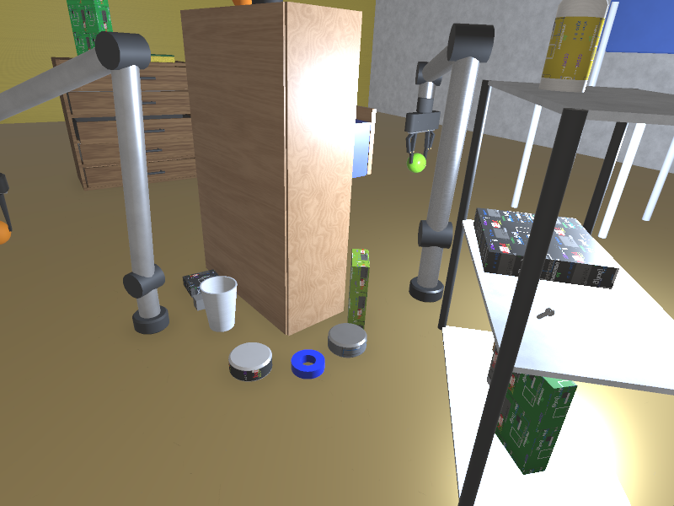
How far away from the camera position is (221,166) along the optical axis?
978mm

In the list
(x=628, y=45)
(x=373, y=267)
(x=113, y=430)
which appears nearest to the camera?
(x=113, y=430)

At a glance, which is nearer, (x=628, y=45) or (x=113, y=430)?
(x=113, y=430)

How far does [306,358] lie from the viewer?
86.6cm

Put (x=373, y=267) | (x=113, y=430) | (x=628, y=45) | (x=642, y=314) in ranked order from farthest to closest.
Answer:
(x=628, y=45) → (x=373, y=267) → (x=113, y=430) → (x=642, y=314)

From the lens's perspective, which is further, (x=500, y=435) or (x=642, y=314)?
(x=500, y=435)

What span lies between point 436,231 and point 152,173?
4.578 feet

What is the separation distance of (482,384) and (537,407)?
0.219 meters

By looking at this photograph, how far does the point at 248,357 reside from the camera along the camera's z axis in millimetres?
824

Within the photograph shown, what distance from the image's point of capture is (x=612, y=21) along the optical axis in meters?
1.728

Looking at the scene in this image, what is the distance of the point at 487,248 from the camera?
0.664 meters

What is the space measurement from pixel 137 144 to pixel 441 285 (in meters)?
0.788

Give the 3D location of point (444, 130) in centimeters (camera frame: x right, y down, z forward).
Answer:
(23.6, -26.9, 91.8)

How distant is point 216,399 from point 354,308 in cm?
35.0

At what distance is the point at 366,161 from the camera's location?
945mm

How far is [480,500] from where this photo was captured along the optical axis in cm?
60.7

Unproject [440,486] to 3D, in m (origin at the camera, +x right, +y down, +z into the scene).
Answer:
(0.156, 0.352, 0.633)

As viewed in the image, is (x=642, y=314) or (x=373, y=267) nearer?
(x=642, y=314)

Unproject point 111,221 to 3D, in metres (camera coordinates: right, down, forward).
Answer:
(-0.808, -0.113, 1.501)

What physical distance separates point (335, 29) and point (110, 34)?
367mm

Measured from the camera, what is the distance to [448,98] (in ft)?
2.912

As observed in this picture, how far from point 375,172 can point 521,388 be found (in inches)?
69.91

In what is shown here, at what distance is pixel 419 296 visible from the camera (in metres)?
1.101
